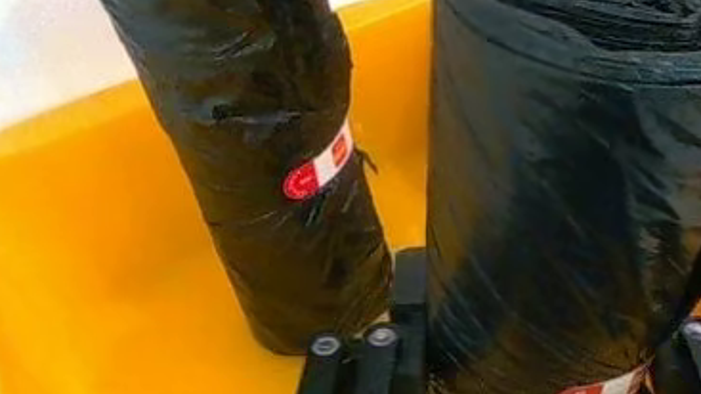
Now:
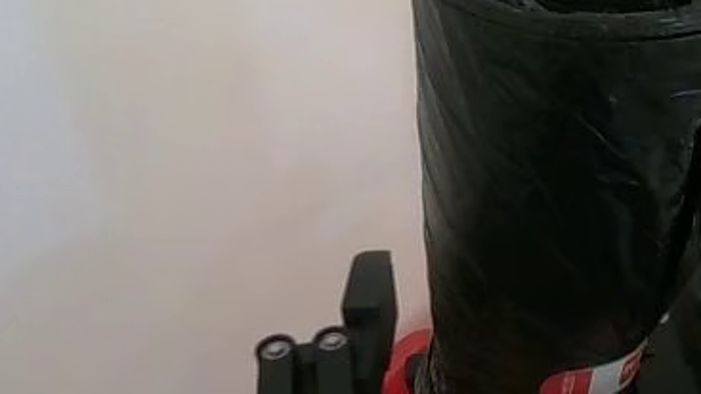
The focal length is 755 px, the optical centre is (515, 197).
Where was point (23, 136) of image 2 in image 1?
out of view
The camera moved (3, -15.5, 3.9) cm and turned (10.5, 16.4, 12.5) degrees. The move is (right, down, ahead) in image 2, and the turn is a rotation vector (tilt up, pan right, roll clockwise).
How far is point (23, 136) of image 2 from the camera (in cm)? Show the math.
Match in image 1: out of view, so can't triangulate
Depth by eye ≈ 17.6 cm
